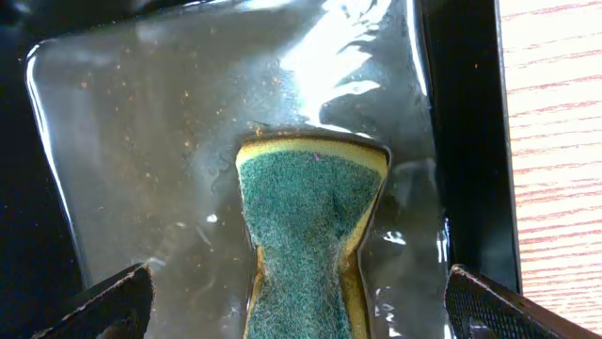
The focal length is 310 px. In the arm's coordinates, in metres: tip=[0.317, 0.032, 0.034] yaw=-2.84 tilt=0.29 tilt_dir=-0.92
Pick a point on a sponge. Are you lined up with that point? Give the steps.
Sponge: pixel (310, 226)
Where the gripper would land: (299, 272)
Gap right in the picture ≈ 0.004 m
Gap up in the picture ≈ 0.015 m
Picture right, in the arm's axes = (cos(yaw), sin(yaw)) = (cos(-2.84), sin(-2.84)) = (-0.955, -0.297)
Picture up, in the arm's axes = (-sin(yaw), cos(yaw)) = (0.297, -0.955)
Move = gap right × picture right + gap up × picture up = 0.004 × (-0.955, -0.297) + 0.015 × (0.297, -0.955) = (0.001, -0.016) m
Target = tip + move = (0.317, 0.032) + (0.001, -0.016) = (0.318, 0.016) m
Length of the move = √(0.001² + (-0.016)²) = 0.016 m
Lined up (within 0.02 m)? 0.016 < 0.02, so yes
